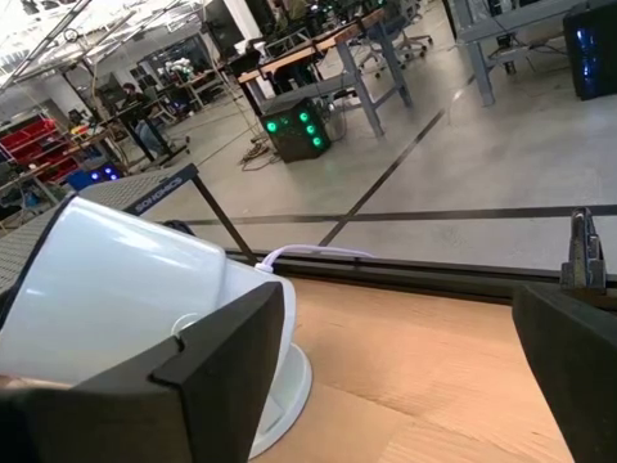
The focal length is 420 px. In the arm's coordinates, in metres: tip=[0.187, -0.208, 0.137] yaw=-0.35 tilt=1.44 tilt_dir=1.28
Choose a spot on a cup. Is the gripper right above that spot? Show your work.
Cup: pixel (136, 301)
Where the gripper would land: below the picture
Gap right in the picture ≈ -0.151 m
Gap up in the picture ≈ 0.087 m
Picture right, in the arm's axes = (cos(yaw), sin(yaw)) = (cos(-0.35), sin(-0.35)) = (0.939, -0.343)
Picture up, in the arm's axes = (-sin(yaw), cos(yaw)) = (0.343, 0.939)
Move = gap right × picture right + gap up × picture up = -0.151 × (0.939, -0.343) + 0.087 × (0.343, 0.939) = (-0.112, 0.133) m
Target = tip + move = (0.187, -0.208) + (-0.112, 0.133) = (0.075, -0.075) m
Length of the move = √((-0.112)² + 0.133²) = 0.174 m
Lined up (within 0.02 m)? 0.174 ≥ 0.02, so no
